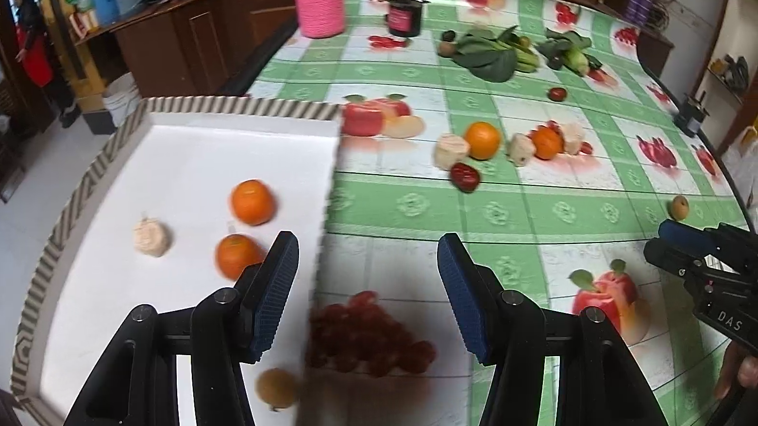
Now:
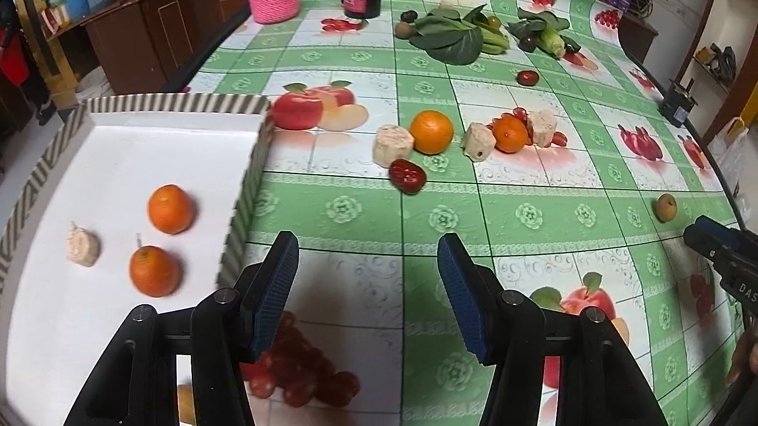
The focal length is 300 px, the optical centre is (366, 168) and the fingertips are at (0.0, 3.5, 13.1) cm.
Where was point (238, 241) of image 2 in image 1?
[326, 229]
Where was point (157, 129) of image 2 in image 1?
[222, 131]
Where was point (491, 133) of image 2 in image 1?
[531, 142]
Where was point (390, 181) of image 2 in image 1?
[450, 181]
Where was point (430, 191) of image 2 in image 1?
[483, 190]
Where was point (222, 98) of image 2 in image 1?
[296, 104]
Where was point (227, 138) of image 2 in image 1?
[300, 141]
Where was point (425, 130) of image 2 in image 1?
[479, 138]
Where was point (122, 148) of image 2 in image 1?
[186, 146]
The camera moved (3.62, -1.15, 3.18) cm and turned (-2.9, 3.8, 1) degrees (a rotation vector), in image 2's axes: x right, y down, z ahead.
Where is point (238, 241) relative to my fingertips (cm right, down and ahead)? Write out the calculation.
In image 1: (326, 229)
Lens distortion: too large to triangulate
Depth ≈ 15.8 cm
Right of the camera ≈ -7.4 cm
Down from the camera ≈ 4.2 cm
Offset = (right, down, depth) − fingertips = (-7.4, 4.2, 15.8) − (0.0, 3.5, 13.1) = (-7.4, 0.7, 2.7) cm
If I closed now, would that point be between the fingertips? no
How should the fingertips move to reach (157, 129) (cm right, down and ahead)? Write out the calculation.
In image 1: (222, 131)
Lens distortion: too large to triangulate
Depth ≈ 22.8 cm
Right of the camera ≈ -19.5 cm
Down from the camera ≈ -3.6 cm
Offset = (right, down, depth) − fingertips = (-19.5, -3.6, 22.8) − (0.0, 3.5, 13.1) = (-19.5, -7.1, 9.7) cm
If I closed now, would that point be between the fingertips? no
